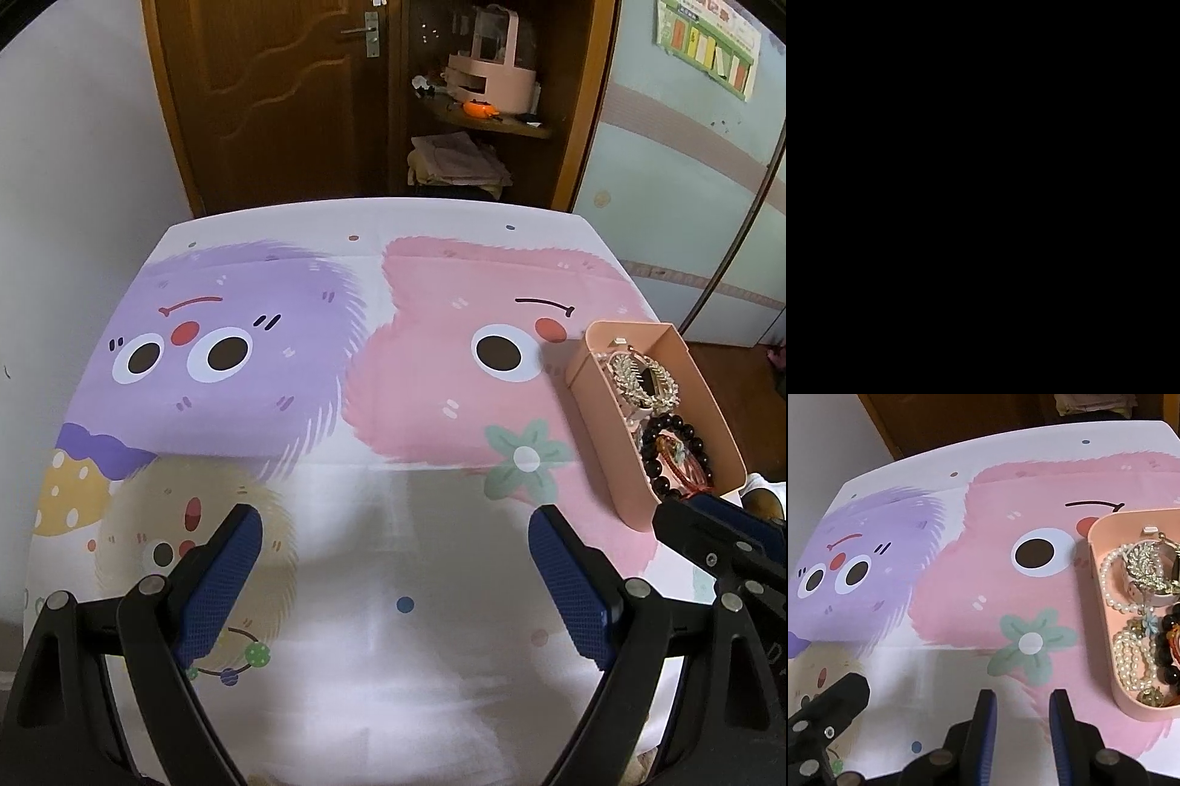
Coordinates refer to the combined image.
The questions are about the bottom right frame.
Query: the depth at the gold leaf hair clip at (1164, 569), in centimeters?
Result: roughly 24.7 centimeters
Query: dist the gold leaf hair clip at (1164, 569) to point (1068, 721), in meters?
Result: roughly 0.217 meters
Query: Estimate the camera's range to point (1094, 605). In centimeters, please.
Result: roughly 26.3 centimeters
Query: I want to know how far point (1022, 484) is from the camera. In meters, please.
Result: roughly 0.401 meters
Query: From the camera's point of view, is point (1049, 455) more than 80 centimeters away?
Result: nope
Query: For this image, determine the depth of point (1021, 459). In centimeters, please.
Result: roughly 44.0 centimeters
